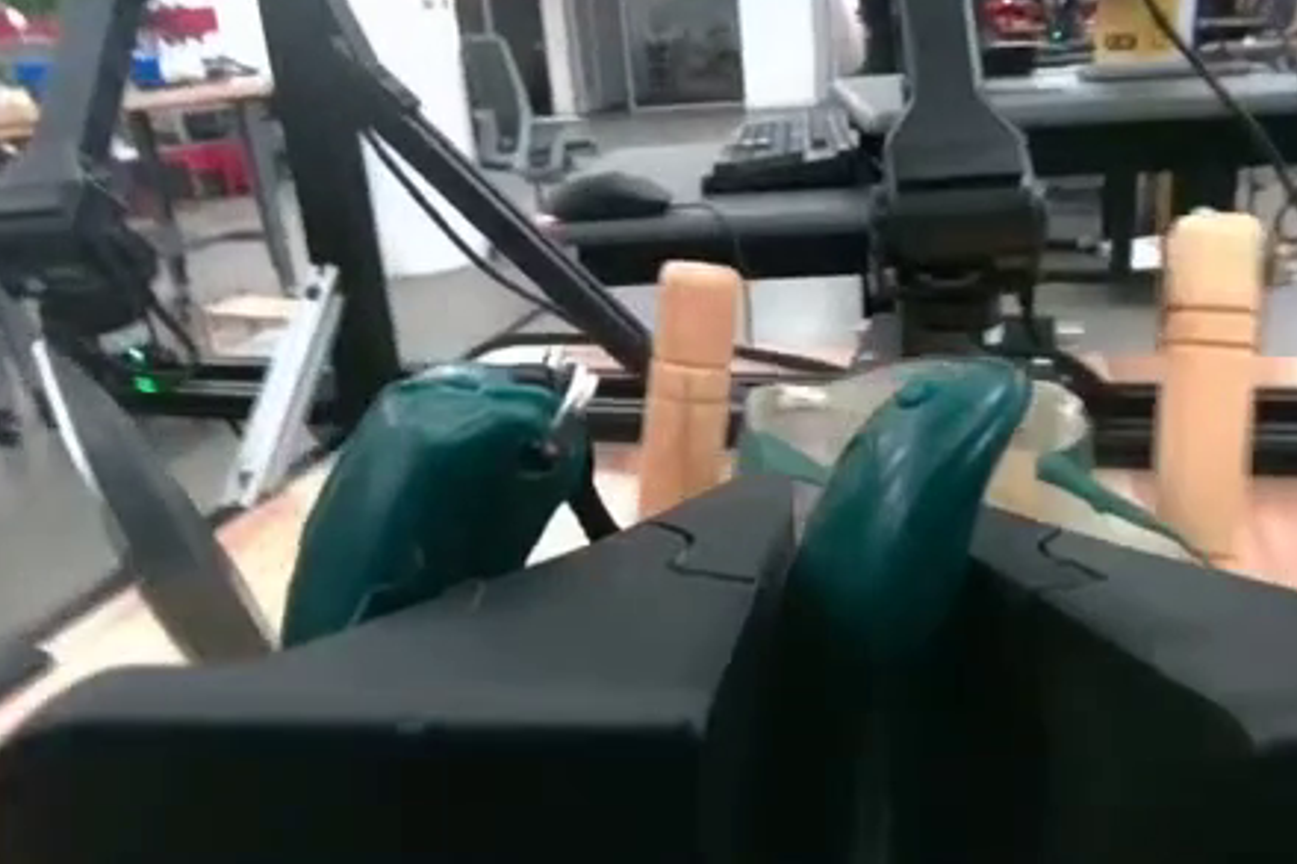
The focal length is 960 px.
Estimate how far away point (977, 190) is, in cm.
47.7
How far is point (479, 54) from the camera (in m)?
4.539
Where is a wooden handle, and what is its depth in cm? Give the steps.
Position in the image: (703, 287)
Endpoints: (650, 388), (726, 396)
Apparent size = √((726 − 650)² + (396 − 388)²) = 76 px
Actual size ≈ 1.6 cm
Distance from the camera = focal length × actual size ÷ apparent size = 960 × 1.6 ÷ 76 = 20.2 cm
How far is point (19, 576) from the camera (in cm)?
214.9
